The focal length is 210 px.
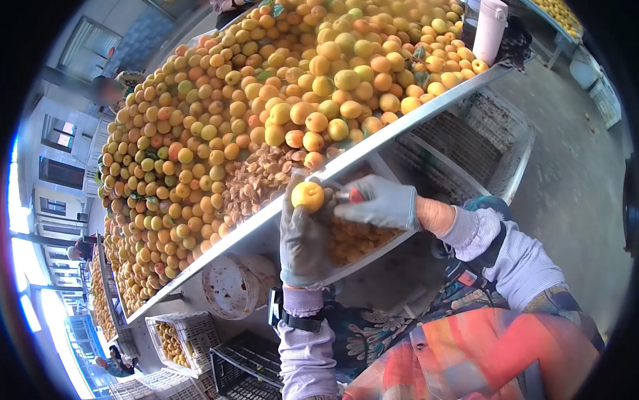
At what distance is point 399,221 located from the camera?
0.239 meters

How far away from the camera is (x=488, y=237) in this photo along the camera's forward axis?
19.8 centimetres

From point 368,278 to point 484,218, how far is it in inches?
24.38

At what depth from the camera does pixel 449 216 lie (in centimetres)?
22.3

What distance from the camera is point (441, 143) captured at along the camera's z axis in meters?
0.705

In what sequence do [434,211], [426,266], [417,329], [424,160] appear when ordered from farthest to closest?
[426,266] > [424,160] > [417,329] > [434,211]

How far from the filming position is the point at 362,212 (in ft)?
0.832

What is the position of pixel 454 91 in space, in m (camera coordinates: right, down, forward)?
(0.263, -0.216, 0.302)

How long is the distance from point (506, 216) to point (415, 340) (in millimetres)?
254

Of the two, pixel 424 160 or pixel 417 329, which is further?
pixel 424 160

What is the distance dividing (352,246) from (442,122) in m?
0.634

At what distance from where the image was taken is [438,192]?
0.710 metres

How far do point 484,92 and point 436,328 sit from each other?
0.715m

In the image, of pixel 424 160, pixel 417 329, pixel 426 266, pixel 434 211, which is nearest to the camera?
pixel 434 211

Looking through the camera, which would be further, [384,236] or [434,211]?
[384,236]

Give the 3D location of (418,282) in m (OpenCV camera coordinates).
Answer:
(0.375, 0.312, 0.674)

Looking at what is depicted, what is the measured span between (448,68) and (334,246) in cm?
66.6

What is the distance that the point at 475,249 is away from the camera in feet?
0.686

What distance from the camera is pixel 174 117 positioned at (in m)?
0.424

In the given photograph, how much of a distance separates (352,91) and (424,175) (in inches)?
19.22

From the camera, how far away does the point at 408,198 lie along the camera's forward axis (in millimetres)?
233

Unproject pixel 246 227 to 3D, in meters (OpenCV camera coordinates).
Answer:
(-0.153, 0.056, 0.415)
